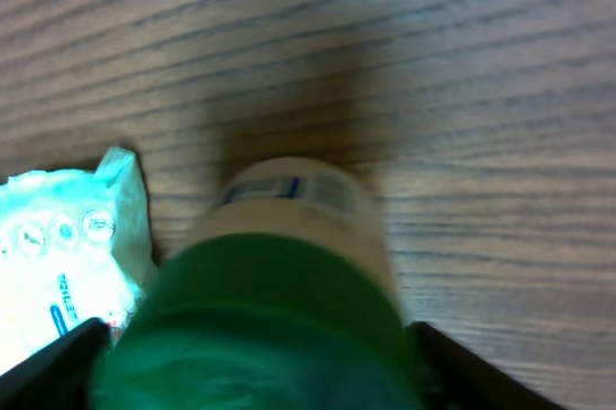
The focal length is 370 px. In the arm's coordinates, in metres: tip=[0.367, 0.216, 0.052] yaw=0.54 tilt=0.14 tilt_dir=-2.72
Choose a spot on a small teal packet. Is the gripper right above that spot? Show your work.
Small teal packet: at (58, 222)
Spot straight below the gripper: (288, 234)
Gap right in the image ≈ -0.083 m
Gap up in the image ≈ 0.009 m
Image right, in the arm's axes = (cos(yaw), sin(yaw)) = (cos(0.54), sin(0.54)) = (0.858, 0.514)
Image up, in the arm's axes = (-sin(yaw), cos(yaw)) = (-0.514, 0.858)
Move = gap right · image right + gap up · image up = -0.083 · (0.858, 0.514) + 0.009 · (-0.514, 0.858) = (-0.076, -0.035) m
New position = tip + move = (0.367, 0.216) + (-0.076, -0.035) = (0.291, 0.181) m
Distance to move = √((-0.076)² + (-0.035)²) = 0.084 m
Lined up (within 0.02 m)? 0.084 ≥ 0.02, so no
